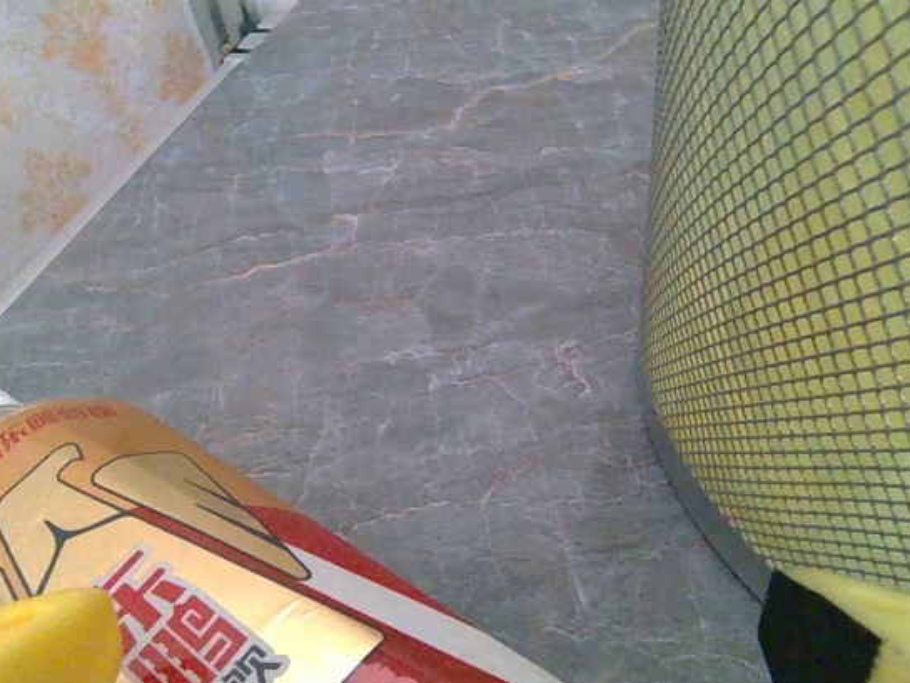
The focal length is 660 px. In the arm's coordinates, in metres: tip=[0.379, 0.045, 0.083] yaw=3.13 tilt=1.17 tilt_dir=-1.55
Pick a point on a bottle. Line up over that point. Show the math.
Bottle: at (276, 645)
Going straight down, the gripper lands at: (444, 631)
Error right in the picture ≈ -0.026 m
Error up in the picture ≈ -0.002 m
Picture right, in the arm's axes = (cos(yaw), sin(yaw)) = (cos(3.13), sin(3.13)) = (-1.000, 0.012)
Picture up, in the arm's axes = (-sin(yaw), cos(yaw)) = (-0.012, -1.000)
Move = error right × picture right + error up × picture up = -0.026 × (-1.000, 0.012) + (-0.002) × (-0.012, -1.000) = (0.026, 0.002) m
Target = tip + move = (0.379, 0.045) + (0.026, 0.002) = (0.405, 0.047) m
Length of the move = √(0.026² + 0.002²) = 0.026 m
Already lined up (within 0.02 m)? 0.026 ≥ 0.02, so no
